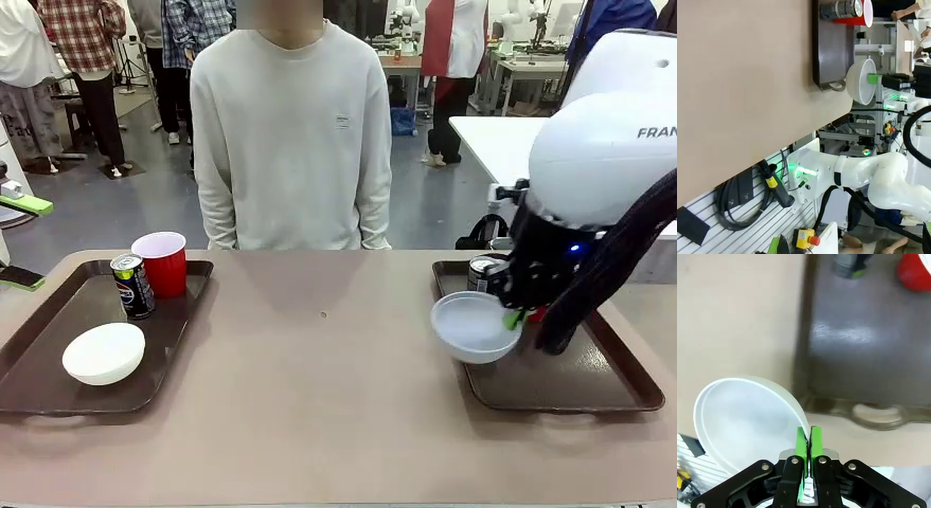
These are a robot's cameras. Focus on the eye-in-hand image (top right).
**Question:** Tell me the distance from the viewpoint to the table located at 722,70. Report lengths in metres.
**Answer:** 0.471 metres

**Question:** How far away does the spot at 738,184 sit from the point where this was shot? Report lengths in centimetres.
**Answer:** 69.2 centimetres

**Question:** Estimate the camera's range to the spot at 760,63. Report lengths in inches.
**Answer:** 22.6 inches

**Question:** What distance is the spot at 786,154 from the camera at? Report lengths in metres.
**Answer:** 0.931 metres

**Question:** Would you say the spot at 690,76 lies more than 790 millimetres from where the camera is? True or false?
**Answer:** false

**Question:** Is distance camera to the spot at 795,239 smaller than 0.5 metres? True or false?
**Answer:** false

